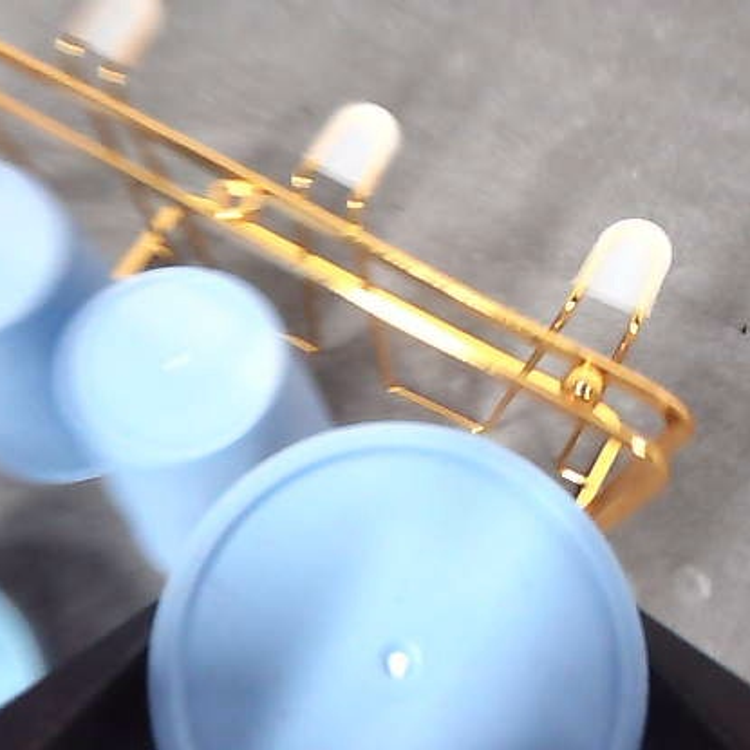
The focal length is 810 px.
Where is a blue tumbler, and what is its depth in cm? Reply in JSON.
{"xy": [400, 658], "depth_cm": 9.2}
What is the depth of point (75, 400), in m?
0.204
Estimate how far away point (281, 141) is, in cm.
38.3
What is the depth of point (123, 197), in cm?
37.9
